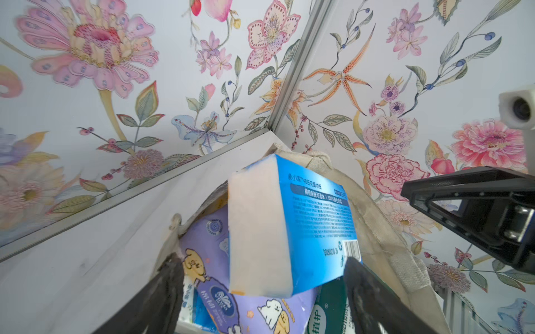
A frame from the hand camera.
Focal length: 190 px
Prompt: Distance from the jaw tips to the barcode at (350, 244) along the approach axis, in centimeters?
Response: 6.5 cm.

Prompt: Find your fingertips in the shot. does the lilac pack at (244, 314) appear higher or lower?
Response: Lower.

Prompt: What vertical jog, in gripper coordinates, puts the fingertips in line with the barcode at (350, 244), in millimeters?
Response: Down by 58 mm.

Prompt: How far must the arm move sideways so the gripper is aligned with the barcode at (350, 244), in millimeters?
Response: Right by 82 mm.

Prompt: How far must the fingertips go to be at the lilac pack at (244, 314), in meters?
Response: 0.086 m.

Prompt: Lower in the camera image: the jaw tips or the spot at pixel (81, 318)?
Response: The spot at pixel (81, 318).

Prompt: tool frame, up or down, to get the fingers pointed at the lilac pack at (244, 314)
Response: Down.

